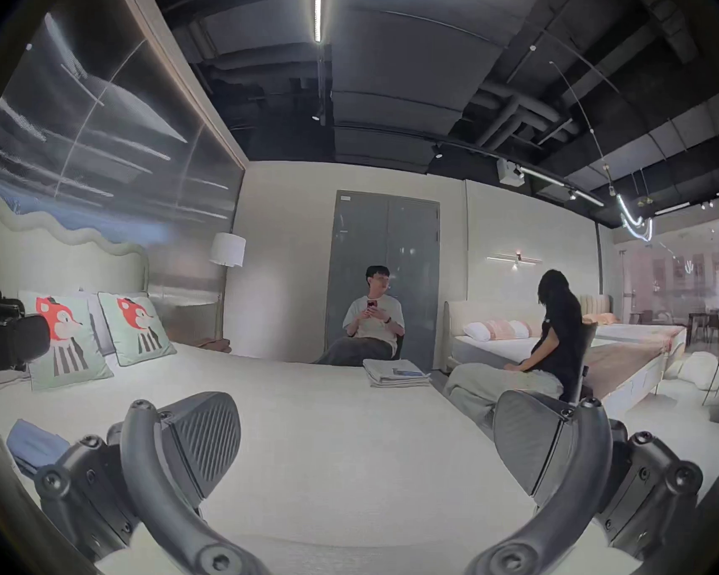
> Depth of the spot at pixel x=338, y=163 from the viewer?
Around 3.03 m
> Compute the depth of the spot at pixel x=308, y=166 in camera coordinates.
Around 3.00 m
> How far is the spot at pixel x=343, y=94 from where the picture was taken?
Around 1.75 m
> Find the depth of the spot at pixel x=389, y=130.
Around 2.24 m
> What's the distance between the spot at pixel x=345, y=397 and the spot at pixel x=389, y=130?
Around 2.58 m
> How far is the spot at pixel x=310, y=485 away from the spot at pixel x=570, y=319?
Around 1.25 m
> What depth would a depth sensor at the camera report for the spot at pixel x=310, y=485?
Around 0.39 m
